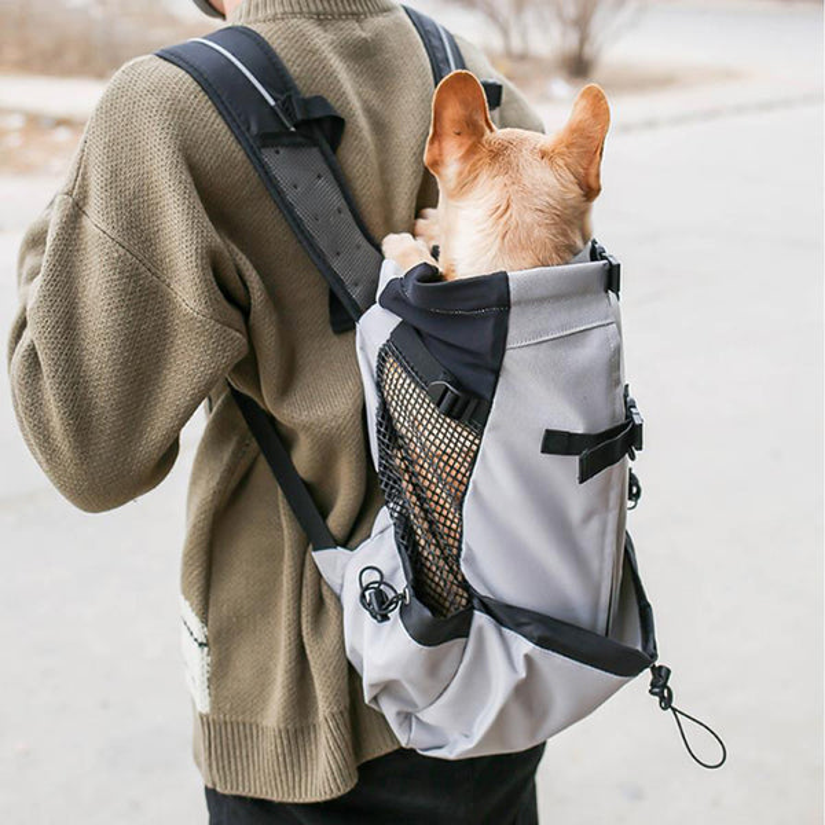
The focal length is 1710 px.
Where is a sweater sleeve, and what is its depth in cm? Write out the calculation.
Pixel: (120, 310)
Endpoints: (99, 508), (145, 70)
Span in the image = √((145 - 99)² + (508 - 70)²) = 440 px
Real span ≈ 34.1 cm
Depth = focal length · real span / span in the image = 1710 · 34.1 / 440 = 132.5 cm
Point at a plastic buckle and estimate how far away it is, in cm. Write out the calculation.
Pixel: (634, 422)
Endpoints: (627, 384), (634, 457)
Span in the image = √((634 - 627)² + (457 - 384)²) = 73 px
Real span ≈ 5.8 cm
Depth = focal length · real span / span in the image = 1710 · 5.8 / 73 = 135.9 cm
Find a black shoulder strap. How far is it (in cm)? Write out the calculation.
Pixel: (299, 191)
Endpoints: (253, 30), (327, 546)
Span in the image = √((327 - 253)² + (546 - 30)²) = 521 px
Real span ≈ 41.7 cm
Depth = focal length · real span / span in the image = 1710 · 41.7 / 521 = 136.9 cm
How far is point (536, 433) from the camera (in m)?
1.316
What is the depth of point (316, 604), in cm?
148.5
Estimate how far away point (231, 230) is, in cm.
137.4
